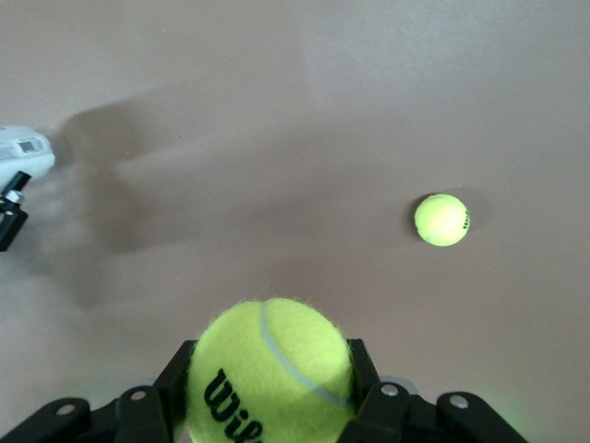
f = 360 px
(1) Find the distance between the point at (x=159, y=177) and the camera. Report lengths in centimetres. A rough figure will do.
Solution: Roughly 54 cm.
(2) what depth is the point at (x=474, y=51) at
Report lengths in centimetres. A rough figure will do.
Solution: Roughly 42 cm.
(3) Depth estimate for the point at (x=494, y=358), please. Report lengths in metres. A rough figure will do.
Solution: Roughly 0.57 m.
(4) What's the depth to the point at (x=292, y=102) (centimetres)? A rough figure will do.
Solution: Roughly 47 cm.
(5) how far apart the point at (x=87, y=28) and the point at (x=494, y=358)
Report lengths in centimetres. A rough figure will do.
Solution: Roughly 78 cm.
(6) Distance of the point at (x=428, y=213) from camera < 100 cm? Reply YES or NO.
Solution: YES.
